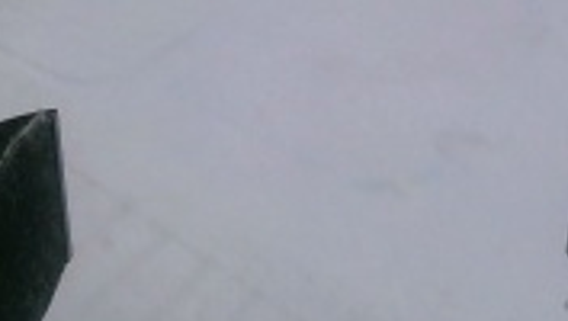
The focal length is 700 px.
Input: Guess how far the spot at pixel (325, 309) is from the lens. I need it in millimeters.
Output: 228 mm
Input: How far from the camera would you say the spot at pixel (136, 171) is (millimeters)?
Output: 265 mm
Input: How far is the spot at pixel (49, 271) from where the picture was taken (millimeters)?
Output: 96 mm
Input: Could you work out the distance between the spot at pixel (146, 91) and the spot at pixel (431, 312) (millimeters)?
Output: 150 mm
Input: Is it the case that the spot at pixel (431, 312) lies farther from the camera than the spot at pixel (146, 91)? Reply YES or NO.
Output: NO
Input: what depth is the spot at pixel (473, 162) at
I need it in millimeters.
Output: 279 mm
